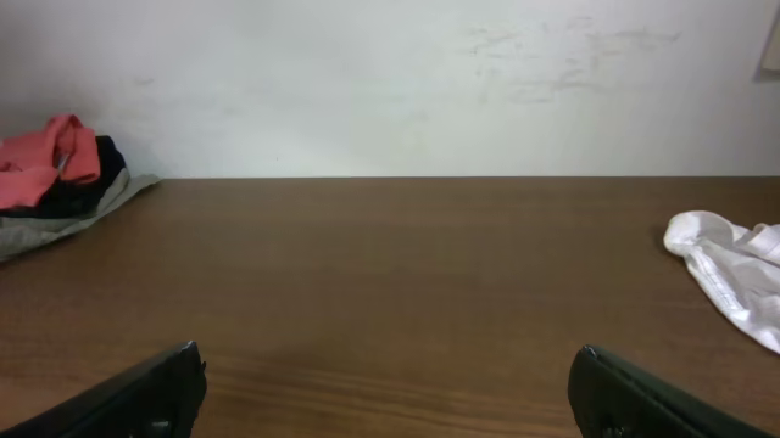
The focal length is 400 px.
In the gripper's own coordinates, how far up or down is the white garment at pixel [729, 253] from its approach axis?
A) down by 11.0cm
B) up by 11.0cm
A

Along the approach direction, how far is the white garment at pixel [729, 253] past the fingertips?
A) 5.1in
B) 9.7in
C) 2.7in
B

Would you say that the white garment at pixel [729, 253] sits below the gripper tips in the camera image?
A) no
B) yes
A

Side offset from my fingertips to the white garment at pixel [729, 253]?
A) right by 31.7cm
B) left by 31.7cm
A

